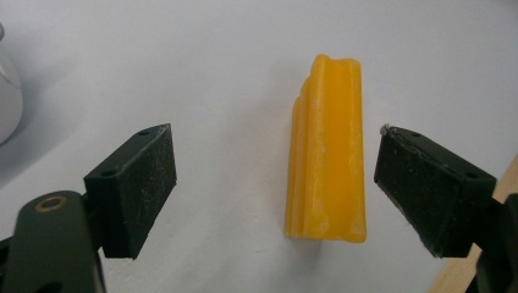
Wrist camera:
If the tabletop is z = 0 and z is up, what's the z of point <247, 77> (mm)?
0 mm
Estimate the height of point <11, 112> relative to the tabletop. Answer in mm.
31 mm
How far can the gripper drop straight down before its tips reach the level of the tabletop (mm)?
98 mm
